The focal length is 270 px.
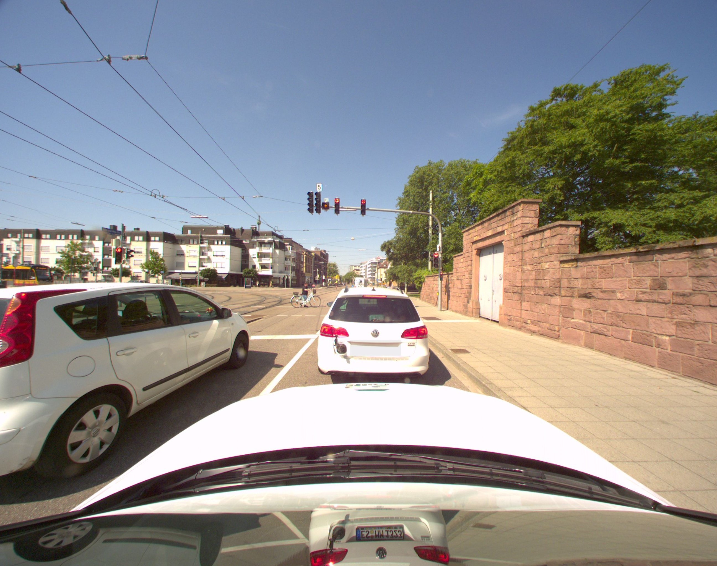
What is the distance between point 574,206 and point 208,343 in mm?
15898

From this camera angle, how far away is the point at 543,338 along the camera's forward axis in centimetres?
672

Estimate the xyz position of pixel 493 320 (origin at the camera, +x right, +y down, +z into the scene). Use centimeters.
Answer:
(498, 149, 1025)

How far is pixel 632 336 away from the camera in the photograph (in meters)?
4.67

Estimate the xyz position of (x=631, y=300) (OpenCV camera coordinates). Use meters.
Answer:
(4.67, 0.33, 4.68)

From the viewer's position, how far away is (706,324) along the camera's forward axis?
3655 millimetres

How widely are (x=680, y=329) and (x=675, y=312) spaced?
0.24m

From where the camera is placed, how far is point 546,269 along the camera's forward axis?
682cm

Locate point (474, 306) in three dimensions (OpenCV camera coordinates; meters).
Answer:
(4.70, 1.03, 11.37)

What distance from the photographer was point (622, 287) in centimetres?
487

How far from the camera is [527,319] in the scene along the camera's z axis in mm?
7609

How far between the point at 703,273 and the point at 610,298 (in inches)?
57.6

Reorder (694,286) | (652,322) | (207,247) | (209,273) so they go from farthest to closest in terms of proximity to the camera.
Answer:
1. (207,247)
2. (209,273)
3. (652,322)
4. (694,286)

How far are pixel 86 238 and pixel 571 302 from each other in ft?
292

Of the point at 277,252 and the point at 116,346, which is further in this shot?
the point at 277,252

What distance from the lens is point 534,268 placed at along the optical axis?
7299 millimetres

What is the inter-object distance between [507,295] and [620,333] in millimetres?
3744

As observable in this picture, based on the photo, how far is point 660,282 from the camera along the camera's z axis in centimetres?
423

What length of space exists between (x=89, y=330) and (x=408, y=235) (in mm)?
22731

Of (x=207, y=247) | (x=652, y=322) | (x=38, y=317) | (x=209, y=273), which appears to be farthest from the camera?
(x=207, y=247)

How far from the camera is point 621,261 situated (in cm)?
485

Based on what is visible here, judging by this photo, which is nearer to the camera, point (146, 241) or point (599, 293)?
point (599, 293)

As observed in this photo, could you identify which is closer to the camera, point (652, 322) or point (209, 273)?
point (652, 322)
